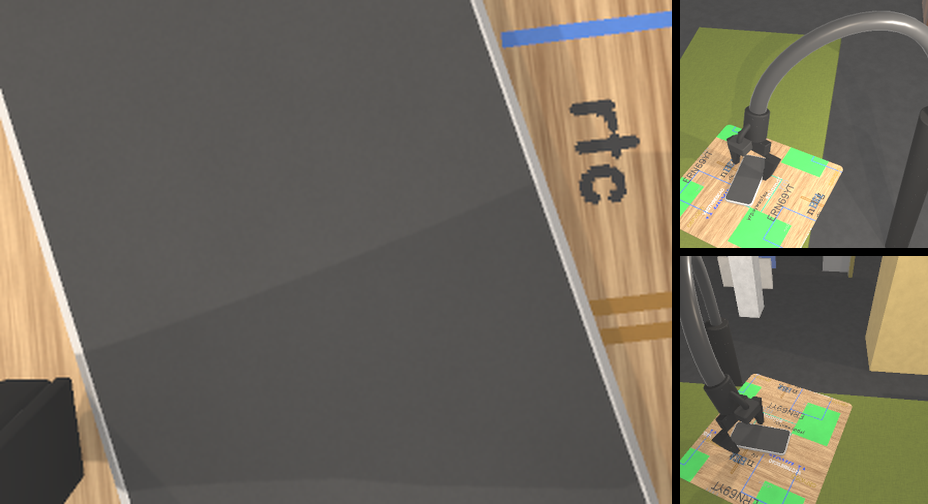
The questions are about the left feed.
Checking: how far is the point at (520, 57) from my camera right now? In inches, please.
Approx. 4.2 inches.
What's the z-distance of the phone at pixel (314, 281) from the camera? In inches, please.
Approx. 3.8 inches.
how far away is the point at (163, 51) from the camera in this shot
In inches, please.
Approx. 4.0 inches.
If you stretched a string from the point at (336, 134) straight to the phone at pixel (314, 281), how long would it be? In inches, please.
Approx. 0.8 inches.
If you measured straight from the point at (163, 51) to the point at (45, 319) with a ruler, what would you get? In inches, please.
Approx. 1.7 inches.
Need depth of the point at (505, 106) from the camera. In inches, please.
Approx. 3.8 inches.
Could you estimate how far the point at (336, 134) is from the camera? In inches, please.
Approx. 3.9 inches.
Q: distance between the point at (31, 332) and the point at (520, 57)? In inches, please.
Approx. 3.3 inches.
